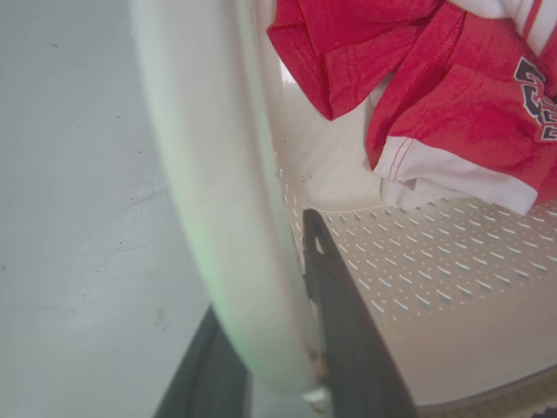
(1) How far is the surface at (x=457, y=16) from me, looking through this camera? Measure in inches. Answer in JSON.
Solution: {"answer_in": 6.5}
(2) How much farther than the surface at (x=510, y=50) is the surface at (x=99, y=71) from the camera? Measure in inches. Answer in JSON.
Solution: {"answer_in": 1.3}
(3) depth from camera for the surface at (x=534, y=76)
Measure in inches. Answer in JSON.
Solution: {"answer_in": 6.5}
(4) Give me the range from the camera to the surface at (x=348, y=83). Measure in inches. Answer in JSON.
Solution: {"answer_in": 7.7}
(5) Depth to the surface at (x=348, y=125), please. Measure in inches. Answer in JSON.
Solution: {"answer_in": 8.7}
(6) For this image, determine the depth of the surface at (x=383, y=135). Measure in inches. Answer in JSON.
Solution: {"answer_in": 8.6}
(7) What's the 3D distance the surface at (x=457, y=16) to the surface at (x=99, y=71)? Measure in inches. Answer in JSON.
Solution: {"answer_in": 9.4}
